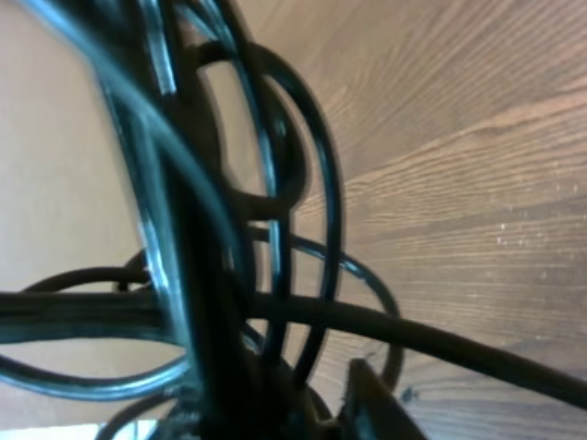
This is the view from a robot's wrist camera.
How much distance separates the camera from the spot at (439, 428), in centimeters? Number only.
42
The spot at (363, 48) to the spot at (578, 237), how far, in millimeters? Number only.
354
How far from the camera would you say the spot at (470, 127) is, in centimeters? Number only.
39
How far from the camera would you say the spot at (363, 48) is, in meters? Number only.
0.56
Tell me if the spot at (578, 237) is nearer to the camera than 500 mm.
Yes.
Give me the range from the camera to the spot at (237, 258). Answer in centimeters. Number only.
8
